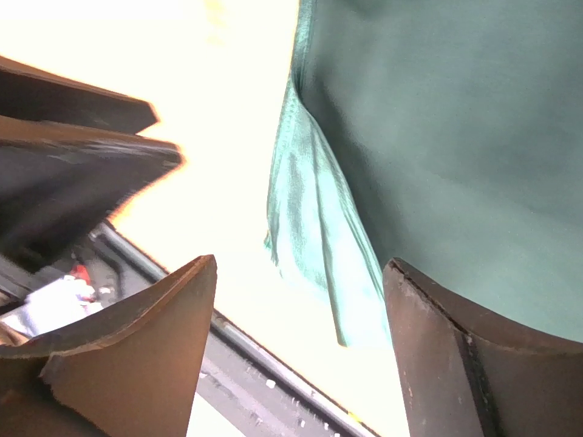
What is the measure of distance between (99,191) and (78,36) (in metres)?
0.212

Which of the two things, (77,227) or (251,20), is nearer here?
(77,227)

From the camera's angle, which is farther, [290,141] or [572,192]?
[290,141]

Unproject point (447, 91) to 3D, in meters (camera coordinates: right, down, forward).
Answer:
(0.068, -0.056, 0.169)

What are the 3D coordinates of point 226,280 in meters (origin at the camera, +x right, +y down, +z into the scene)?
(-0.054, 0.052, 0.330)

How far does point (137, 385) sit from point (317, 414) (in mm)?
294

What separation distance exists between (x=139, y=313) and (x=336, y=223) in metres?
0.152

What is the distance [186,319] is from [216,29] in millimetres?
181

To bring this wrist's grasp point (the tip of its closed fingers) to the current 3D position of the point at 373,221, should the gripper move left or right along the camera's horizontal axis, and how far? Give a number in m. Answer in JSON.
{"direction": "right", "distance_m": 0.044}

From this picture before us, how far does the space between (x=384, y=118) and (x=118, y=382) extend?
0.533 ft

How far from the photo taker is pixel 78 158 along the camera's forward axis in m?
0.151

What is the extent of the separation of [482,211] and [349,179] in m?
0.070

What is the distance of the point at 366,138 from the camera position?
20.1 centimetres

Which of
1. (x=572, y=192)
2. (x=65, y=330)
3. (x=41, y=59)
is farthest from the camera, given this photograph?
(x=41, y=59)

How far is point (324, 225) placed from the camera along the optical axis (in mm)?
234

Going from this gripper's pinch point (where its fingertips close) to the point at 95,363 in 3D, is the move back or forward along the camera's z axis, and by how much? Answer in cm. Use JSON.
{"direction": "back", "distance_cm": 8.5}

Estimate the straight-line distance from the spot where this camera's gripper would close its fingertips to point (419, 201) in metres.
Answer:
0.084

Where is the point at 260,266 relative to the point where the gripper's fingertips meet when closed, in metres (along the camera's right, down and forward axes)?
(-0.026, 0.020, 0.146)

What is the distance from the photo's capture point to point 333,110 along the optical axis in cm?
20.5

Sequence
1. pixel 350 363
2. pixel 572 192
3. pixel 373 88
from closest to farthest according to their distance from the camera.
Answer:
pixel 572 192 < pixel 373 88 < pixel 350 363

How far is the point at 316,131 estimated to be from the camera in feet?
0.691

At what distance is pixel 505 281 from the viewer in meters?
0.189

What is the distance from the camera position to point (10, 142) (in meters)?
0.130

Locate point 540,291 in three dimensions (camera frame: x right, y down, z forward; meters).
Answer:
(0.117, 0.034, 0.181)

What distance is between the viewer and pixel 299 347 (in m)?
0.310

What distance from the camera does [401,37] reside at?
171 mm

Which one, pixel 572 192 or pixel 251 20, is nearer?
pixel 572 192
